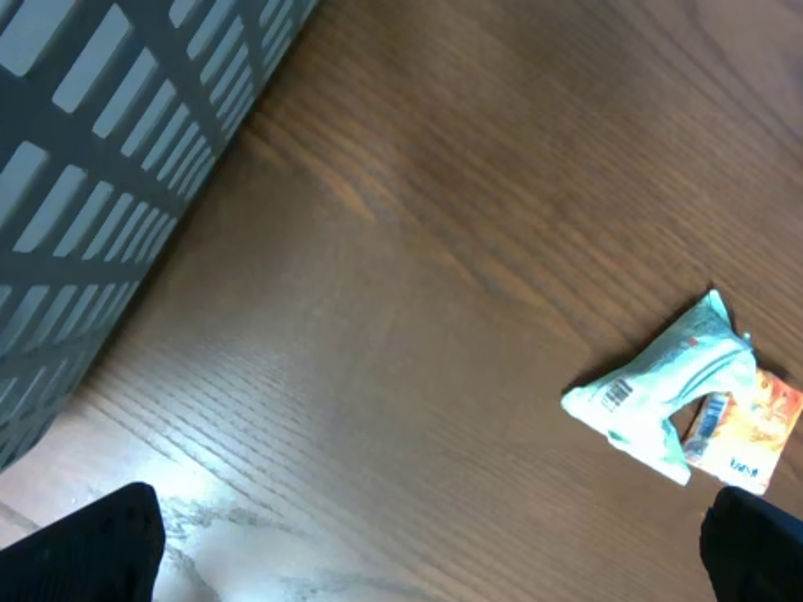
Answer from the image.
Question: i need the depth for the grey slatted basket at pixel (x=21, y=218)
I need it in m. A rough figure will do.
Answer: About 0.14 metres.

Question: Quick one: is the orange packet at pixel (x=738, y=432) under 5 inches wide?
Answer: Yep.

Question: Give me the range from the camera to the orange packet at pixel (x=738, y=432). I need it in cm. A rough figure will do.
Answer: Somewhere near 36 centimetres.

